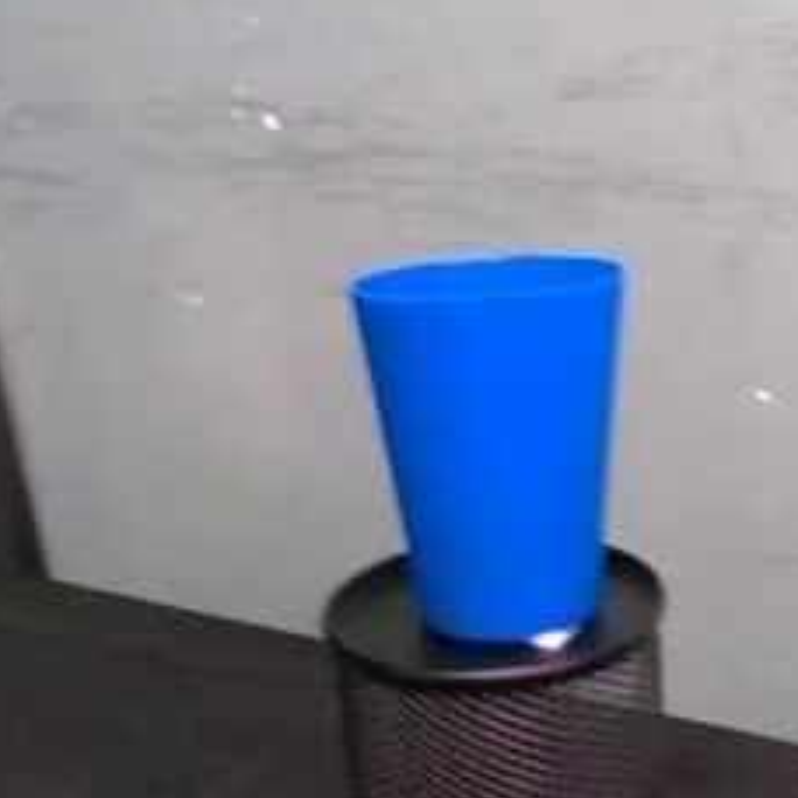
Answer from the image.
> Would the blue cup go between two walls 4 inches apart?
Yep.
